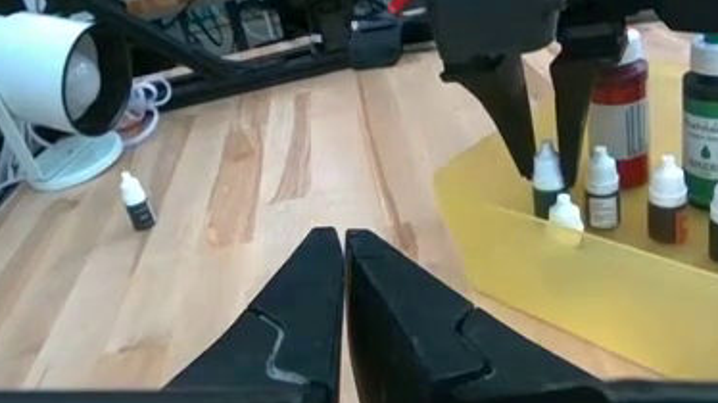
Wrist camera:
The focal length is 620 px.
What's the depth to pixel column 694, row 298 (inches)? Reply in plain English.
The estimated depth of pixel column 694, row 298 from the camera is 9.7 in.
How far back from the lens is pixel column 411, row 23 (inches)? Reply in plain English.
The distance between the camera and pixel column 411, row 23 comes out to 12.9 in.
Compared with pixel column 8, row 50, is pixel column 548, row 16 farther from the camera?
No.
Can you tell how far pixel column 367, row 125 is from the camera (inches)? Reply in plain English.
Looking through the camera, pixel column 367, row 125 is about 22.6 in away.
